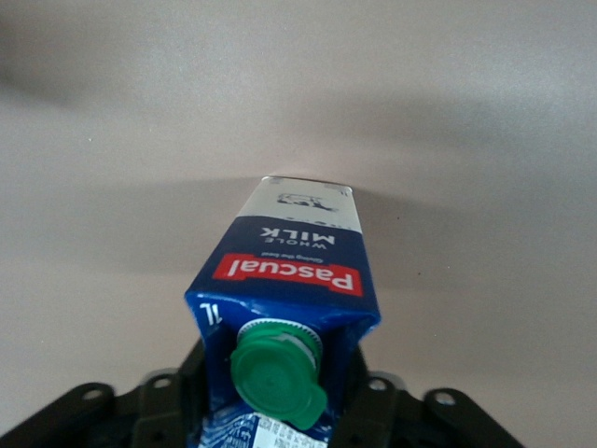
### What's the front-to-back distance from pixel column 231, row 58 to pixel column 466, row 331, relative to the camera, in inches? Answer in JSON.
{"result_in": 3.1}

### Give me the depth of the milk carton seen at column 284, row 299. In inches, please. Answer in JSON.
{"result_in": 4.9}

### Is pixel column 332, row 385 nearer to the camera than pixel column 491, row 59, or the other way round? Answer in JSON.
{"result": "pixel column 332, row 385"}

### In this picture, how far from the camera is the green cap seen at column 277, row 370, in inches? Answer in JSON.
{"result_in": 4.6}

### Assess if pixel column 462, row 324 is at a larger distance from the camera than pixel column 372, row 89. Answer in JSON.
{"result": true}

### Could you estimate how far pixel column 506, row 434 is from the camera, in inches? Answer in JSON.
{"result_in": 3.6}

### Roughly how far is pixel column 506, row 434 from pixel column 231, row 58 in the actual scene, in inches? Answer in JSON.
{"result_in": 10.9}

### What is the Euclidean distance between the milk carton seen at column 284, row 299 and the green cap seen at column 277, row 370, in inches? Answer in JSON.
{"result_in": 0.9}

